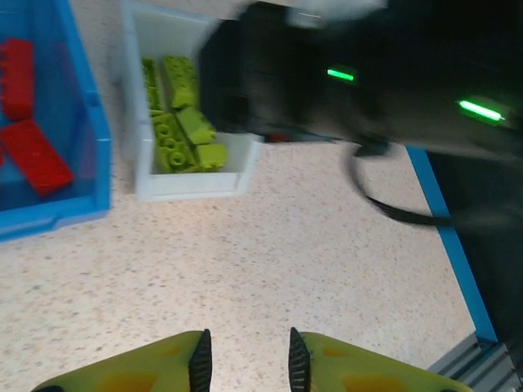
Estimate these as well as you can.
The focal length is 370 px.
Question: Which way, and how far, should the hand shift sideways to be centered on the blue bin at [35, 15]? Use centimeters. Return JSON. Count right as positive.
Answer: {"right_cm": -19.9}

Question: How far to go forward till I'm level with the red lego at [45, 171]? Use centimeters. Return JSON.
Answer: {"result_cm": 22.6}

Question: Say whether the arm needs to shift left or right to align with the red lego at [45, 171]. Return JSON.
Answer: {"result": "left"}

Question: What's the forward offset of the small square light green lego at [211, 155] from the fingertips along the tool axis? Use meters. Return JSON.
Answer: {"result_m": 0.304}

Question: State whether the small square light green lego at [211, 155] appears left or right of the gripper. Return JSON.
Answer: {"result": "left"}

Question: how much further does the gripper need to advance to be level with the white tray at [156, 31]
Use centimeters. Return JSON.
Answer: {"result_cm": 34.1}

